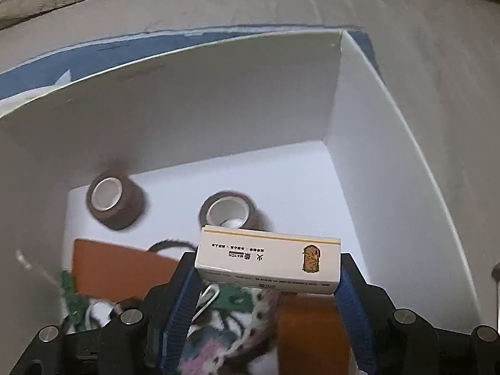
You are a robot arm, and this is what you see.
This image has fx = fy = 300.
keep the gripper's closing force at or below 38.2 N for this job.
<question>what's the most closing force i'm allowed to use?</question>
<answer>you can use up to 38.2 N.</answer>
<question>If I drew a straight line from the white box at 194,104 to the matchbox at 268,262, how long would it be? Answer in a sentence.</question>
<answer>Measured point to point, the white box at 194,104 and the matchbox at 268,262 are 5 in apart.</answer>
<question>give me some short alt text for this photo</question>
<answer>a robot gripper holds a small printed carton above a white box of odds and ends.</answer>
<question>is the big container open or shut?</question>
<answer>it's open at the top, so you can see what's inside.</answer>
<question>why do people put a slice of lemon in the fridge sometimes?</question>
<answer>it's usually to help freshen up the smell inside.</answer>
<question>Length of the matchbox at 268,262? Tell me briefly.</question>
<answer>At its longest, the matchbox at 268,262 measures roughly 2 in.</answer>
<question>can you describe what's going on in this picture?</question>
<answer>a gripper with blue fingers is holding a small white carton with printed text and a brownish picture on it. below it is a big white box with two brown rolls that look like tape, some orange-brown pieces and a patterned green and pink item inside. the surface around the box is greyish, with something blue and white behind it.</answer>
